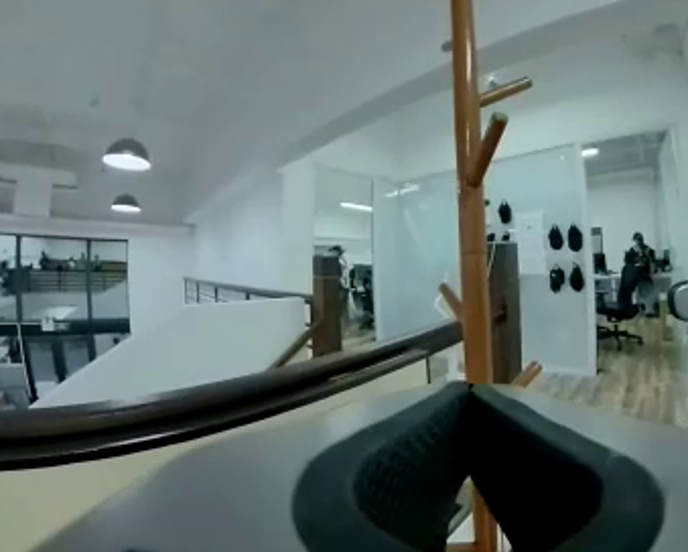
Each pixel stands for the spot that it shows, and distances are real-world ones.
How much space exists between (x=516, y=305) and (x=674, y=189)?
246.8 centimetres

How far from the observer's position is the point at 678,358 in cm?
194.2

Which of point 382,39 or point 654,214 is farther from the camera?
point 654,214

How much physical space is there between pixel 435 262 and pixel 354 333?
1.994 m

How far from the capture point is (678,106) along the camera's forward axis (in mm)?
1318

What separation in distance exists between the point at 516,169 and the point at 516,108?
2.336 feet

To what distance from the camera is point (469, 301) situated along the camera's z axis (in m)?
0.328

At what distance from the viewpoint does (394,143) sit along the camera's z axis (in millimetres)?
3945

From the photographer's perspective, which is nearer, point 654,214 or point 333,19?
point 333,19

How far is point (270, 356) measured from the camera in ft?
7.205

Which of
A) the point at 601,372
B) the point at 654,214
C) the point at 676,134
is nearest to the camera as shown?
the point at 676,134

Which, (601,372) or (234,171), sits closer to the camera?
(601,372)

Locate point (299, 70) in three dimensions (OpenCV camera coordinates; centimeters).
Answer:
(-48.5, -169.1, 235.8)

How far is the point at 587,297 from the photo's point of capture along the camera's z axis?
228.7 centimetres

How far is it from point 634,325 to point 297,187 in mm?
5198

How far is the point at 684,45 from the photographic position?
105.1cm

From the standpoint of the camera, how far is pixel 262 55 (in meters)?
3.071

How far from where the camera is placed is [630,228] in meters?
3.138

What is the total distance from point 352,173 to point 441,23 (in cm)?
248.2

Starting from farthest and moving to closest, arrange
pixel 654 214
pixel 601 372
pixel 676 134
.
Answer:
pixel 654 214, pixel 601 372, pixel 676 134

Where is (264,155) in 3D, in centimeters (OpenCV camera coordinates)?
(-77.6, -108.3, 283.8)

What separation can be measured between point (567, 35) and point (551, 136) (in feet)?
6.624

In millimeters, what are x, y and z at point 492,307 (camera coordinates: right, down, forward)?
(596, 145, 1164)
